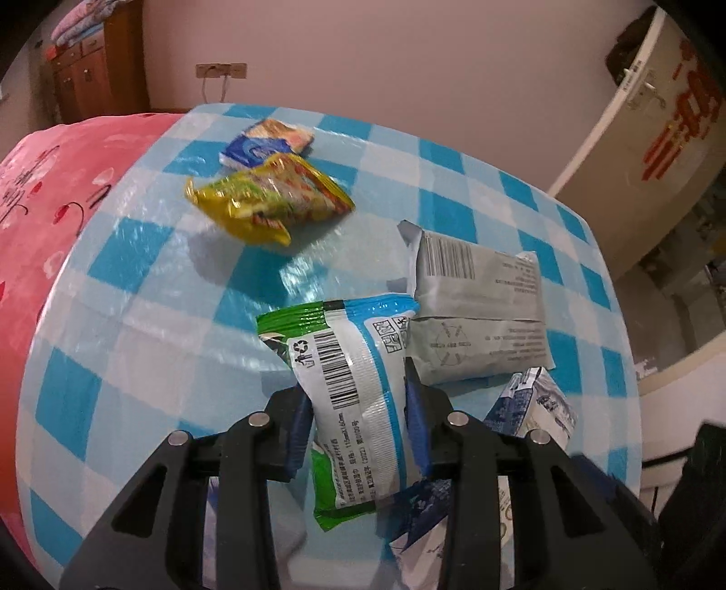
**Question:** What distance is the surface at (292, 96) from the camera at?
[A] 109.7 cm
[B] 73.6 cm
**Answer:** A

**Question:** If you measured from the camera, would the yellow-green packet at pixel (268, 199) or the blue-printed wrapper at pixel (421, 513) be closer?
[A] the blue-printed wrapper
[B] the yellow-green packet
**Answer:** A

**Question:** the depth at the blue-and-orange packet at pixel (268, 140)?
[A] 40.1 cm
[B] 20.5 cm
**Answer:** B

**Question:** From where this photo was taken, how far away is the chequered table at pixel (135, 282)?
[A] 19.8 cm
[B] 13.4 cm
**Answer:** B

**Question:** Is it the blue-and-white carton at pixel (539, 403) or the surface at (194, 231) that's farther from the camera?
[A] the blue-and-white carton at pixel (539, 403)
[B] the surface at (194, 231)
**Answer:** B

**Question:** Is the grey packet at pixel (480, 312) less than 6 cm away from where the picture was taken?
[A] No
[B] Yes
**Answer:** A

